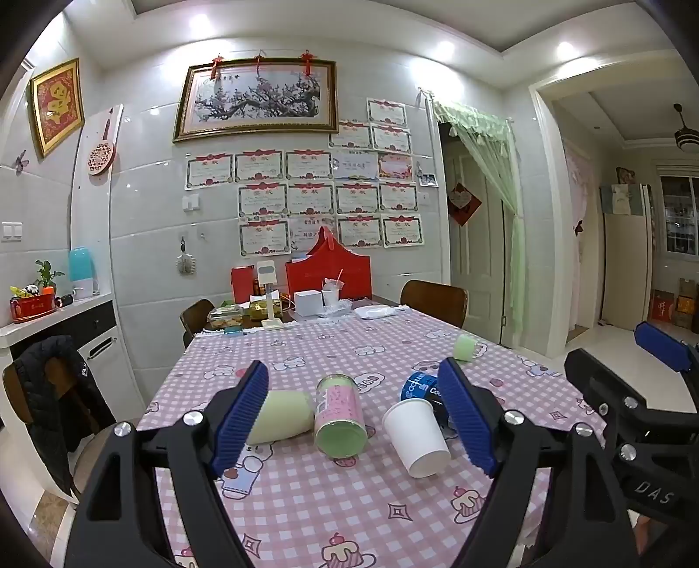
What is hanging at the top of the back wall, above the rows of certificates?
It is a framed picture of a tree with blossoms.
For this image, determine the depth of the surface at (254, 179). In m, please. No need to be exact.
Looks like 1.30 metres.
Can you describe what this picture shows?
A black gripper with blue pads reaches toward cups and cans on a pink checkered tablecloth, in a room with certificates and a framed picture on the wall.
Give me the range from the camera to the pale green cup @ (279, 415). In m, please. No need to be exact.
Around 0.33 metres.
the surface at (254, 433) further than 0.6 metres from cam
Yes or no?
no
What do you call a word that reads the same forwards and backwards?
A palindrome
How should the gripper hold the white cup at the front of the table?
Grip it gently around the sides so that it doesn't get crushed.
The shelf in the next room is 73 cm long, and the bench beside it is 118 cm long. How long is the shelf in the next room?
73 cm
